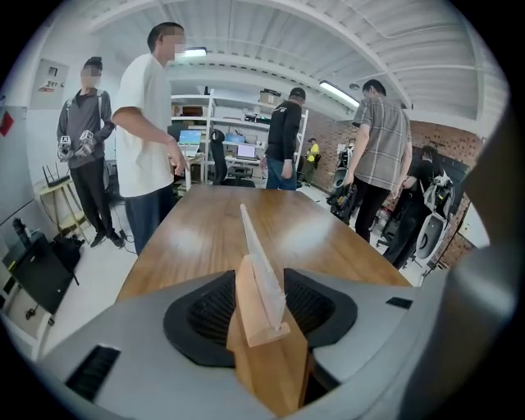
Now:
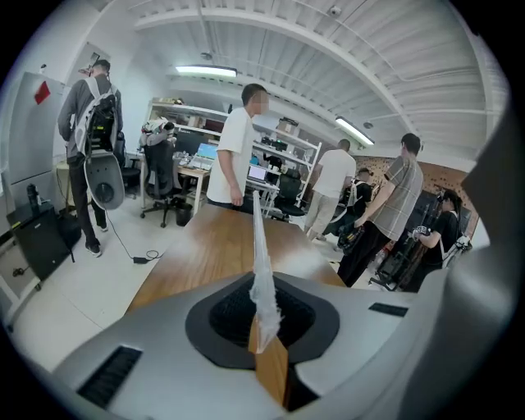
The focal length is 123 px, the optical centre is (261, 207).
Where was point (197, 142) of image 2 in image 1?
[177, 130]
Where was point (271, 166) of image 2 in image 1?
[260, 142]
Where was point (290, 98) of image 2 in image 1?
[268, 69]
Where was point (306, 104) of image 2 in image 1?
[285, 73]
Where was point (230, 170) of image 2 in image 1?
moved
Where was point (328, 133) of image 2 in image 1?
[314, 100]
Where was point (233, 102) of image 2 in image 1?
[209, 83]
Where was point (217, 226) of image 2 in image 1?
[212, 202]
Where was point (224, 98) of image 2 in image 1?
[198, 81]
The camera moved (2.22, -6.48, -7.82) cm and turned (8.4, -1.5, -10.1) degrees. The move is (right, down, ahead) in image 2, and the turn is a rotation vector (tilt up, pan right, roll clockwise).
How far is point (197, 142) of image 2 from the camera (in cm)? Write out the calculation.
In image 1: (177, 130)
Lens distortion: too large to triangulate
Depth ≈ 191.5 cm
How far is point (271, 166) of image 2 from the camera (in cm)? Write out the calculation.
In image 1: (260, 142)
Lens distortion: small
Corrected for the turn = (260, 142) rotated by (-8.4, 1.5, 10.1) degrees = (272, 164)
Disparity in y = 164 − 166 = -2 px, too small to triangulate
Depth ≈ 271.2 cm
